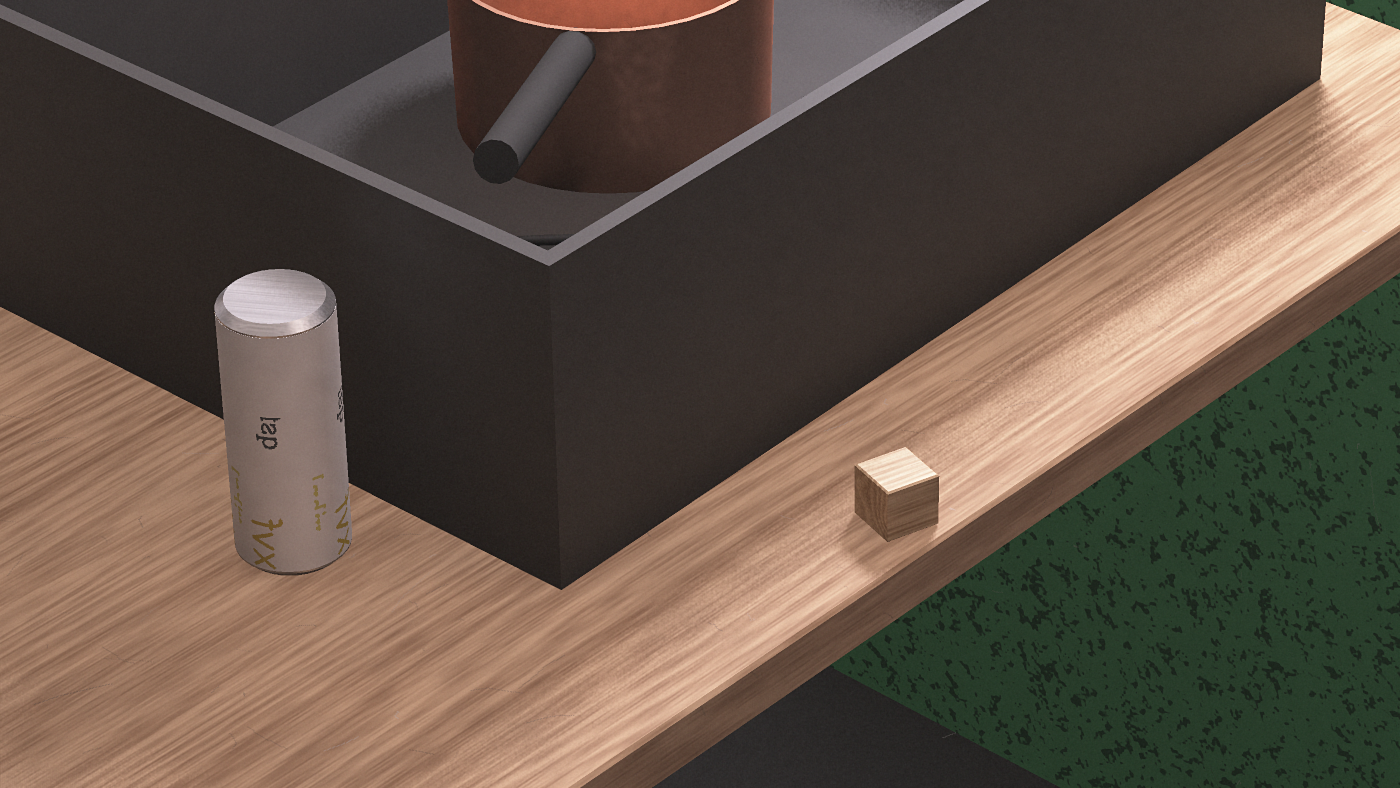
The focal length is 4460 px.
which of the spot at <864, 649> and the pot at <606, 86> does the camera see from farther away The spot at <864, 649>.
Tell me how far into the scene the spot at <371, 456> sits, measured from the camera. 6.7 feet.
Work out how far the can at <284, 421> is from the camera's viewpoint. 6.4 feet.
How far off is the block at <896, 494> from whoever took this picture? 6.6 feet.
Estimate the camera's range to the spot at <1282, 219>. 7.4 feet.
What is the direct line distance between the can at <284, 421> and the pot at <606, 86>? 1.2 feet.
